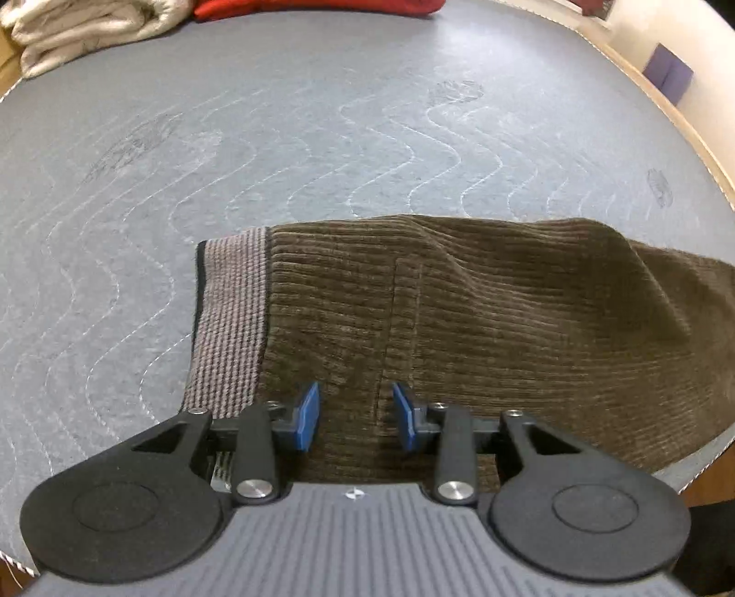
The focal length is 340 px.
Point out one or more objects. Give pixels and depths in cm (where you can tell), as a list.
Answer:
- brown corduroy pants [460,312]
- grey quilted mattress [322,137]: 31.4 cm
- ribbed waistband [230,321]

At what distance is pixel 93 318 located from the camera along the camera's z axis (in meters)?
0.207

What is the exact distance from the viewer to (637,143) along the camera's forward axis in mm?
451

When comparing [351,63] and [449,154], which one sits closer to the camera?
[449,154]

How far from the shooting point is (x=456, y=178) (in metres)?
0.309

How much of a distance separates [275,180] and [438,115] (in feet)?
0.714

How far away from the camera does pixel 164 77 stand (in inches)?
14.34

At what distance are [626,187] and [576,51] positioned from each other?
0.755 m

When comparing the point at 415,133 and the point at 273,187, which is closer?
the point at 273,187

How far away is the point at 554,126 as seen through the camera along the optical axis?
400 millimetres

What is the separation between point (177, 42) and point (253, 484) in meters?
0.717

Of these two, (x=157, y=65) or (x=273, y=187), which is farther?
(x=157, y=65)

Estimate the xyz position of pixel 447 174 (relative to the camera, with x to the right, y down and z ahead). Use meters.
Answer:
(0.084, -0.130, 0.311)

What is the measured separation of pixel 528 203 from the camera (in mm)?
309

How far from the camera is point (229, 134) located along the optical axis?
0.305 meters

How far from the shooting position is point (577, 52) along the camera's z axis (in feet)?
2.227

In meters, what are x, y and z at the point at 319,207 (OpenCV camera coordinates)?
(-0.033, -0.082, 0.271)

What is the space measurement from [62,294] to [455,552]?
0.317 meters
